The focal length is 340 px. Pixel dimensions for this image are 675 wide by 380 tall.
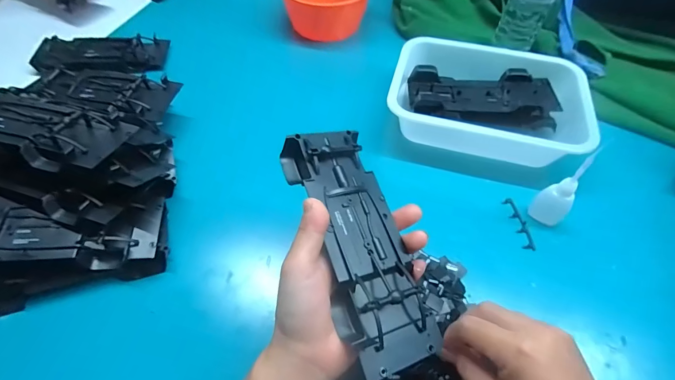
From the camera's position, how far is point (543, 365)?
22.2 centimetres

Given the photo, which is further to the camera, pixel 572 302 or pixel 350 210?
pixel 572 302

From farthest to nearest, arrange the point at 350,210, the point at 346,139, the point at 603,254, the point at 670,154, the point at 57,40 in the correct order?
the point at 57,40 > the point at 670,154 > the point at 603,254 > the point at 346,139 > the point at 350,210

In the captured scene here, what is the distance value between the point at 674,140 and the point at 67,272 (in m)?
0.723

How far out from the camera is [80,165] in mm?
306

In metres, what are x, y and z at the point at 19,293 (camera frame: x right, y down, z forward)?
(-0.304, 0.099, 0.327)

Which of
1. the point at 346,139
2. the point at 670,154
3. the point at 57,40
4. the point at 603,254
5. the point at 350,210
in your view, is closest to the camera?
the point at 350,210

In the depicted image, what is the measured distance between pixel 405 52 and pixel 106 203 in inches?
16.37

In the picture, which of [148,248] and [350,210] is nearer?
[350,210]

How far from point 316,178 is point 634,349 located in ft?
1.089

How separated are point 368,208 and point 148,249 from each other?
0.224m

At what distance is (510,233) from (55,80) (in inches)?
23.99

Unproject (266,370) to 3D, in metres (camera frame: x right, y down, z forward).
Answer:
(-0.048, 0.121, 0.230)

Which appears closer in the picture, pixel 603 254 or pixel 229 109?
pixel 603 254

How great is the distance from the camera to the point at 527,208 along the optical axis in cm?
40.5

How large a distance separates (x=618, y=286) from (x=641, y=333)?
0.045m

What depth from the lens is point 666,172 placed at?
419 millimetres

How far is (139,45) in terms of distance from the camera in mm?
556

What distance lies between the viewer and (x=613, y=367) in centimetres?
30.7

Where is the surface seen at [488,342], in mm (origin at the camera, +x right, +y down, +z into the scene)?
(105, 106, 237)

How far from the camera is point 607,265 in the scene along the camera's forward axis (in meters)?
0.362

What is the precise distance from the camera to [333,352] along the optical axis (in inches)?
9.26

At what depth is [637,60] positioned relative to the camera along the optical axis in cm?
54.8
